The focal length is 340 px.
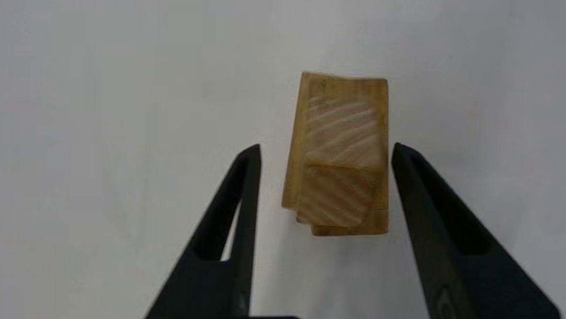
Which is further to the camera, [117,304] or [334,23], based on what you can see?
[117,304]

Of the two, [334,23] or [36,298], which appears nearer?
[334,23]

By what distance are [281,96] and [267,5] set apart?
4.5 centimetres

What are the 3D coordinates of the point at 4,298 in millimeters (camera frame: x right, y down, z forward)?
(-156, 78, 196)

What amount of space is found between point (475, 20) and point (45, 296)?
0.267 meters

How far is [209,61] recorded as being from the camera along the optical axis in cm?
17.3

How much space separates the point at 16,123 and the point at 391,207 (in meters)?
0.204

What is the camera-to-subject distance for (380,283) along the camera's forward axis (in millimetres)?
163

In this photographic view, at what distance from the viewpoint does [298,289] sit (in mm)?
169

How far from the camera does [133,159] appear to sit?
0.595 feet

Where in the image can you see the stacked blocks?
(340, 155)

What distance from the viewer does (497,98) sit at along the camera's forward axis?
6.00 inches

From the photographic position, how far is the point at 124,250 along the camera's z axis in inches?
7.23

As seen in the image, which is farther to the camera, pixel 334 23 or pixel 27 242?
pixel 27 242

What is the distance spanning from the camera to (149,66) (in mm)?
178

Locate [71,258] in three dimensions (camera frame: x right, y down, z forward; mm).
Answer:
(-115, 55, 189)

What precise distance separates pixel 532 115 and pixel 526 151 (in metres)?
0.017

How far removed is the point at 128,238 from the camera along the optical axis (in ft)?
0.600
